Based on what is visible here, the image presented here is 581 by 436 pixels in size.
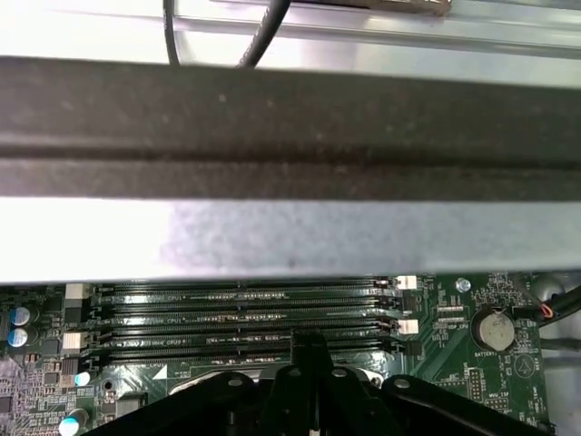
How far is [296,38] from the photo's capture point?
231 mm

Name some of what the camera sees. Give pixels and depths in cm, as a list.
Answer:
- round silver coin battery (495,330): 18.7 cm

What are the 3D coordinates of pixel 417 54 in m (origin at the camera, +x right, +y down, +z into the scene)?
(0.087, -0.115, 0.241)

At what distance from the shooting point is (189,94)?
0.100 feet

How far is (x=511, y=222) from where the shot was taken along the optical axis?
3.5 cm

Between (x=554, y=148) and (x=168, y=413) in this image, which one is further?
(x=168, y=413)

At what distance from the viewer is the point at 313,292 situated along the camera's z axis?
0.593 feet

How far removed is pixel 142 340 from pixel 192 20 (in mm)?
189

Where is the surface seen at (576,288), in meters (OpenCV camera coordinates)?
(0.175, 0.039, 0.216)

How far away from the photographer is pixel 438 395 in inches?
3.80

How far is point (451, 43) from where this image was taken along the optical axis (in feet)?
0.81

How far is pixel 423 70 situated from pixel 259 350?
0.21 m

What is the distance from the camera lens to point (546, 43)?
10.10 inches

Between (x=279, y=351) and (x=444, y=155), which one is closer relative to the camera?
(x=444, y=155)

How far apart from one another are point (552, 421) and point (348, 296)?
0.15 m

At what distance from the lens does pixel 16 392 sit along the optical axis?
0.16 meters

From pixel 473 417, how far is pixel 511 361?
0.13 m

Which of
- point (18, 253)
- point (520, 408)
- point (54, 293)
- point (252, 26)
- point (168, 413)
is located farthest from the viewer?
point (252, 26)
